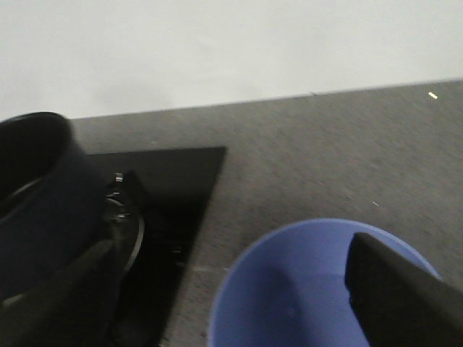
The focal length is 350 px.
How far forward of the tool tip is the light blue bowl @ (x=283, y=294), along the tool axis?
approx. 13.7 cm
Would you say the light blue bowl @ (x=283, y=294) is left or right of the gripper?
right
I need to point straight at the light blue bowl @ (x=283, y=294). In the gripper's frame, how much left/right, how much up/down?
right 4.2 cm / down 13.1 cm
